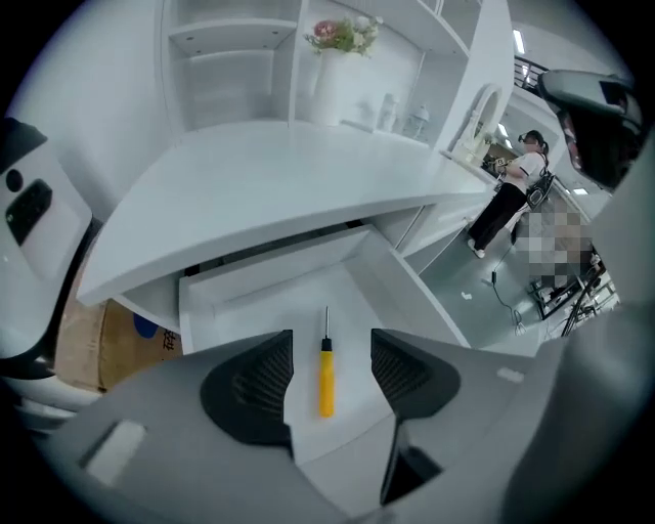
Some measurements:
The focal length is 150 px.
distance from point (379, 273) to the screwdriver located at (324, 377) is roughly 218 mm
The distance between the lens and the screwdriver located at (324, 377) is 197 mm.
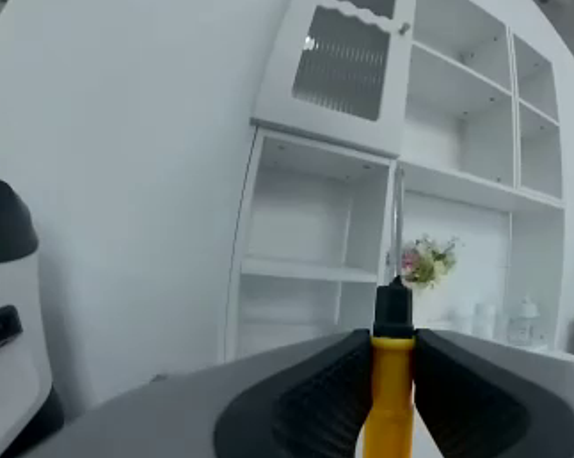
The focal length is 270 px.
distance from point (505, 206) to the screwdriver located at (388, 439) is roughly 950 mm
The distance between the lens and the screwdriver located at (388, 439) is 97 mm.
